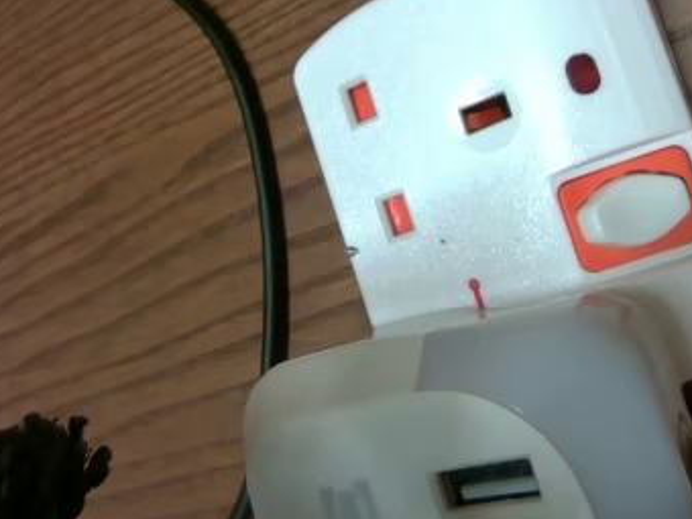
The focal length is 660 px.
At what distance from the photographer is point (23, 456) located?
86mm

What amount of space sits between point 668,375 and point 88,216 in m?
0.170

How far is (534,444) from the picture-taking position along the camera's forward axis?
0.258 feet

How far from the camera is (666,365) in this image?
88 mm

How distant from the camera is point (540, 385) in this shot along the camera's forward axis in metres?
0.080

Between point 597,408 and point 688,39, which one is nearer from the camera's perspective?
point 597,408

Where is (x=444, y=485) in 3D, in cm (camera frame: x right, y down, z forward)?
(1.3, 2.9, 8.7)

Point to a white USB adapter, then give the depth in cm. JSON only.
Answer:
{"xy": [430, 460], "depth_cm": 8.7}

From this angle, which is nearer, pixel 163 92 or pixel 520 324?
pixel 520 324

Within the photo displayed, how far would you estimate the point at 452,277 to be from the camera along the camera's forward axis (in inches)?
4.57

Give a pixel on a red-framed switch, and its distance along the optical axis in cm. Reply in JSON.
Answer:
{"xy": [633, 216], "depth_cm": 10.1}

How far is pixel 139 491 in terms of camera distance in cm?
20.8

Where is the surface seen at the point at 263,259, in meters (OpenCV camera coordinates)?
(-0.020, 0.000, 0.167)

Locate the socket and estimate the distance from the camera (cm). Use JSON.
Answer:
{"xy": [469, 94], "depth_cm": 11.1}

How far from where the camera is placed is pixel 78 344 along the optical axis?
0.213 meters

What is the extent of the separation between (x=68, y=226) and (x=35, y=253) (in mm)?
19

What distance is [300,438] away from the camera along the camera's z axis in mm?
97

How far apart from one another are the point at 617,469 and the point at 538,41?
6.6 centimetres

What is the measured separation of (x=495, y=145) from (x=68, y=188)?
147 mm

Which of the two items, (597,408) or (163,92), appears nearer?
(597,408)
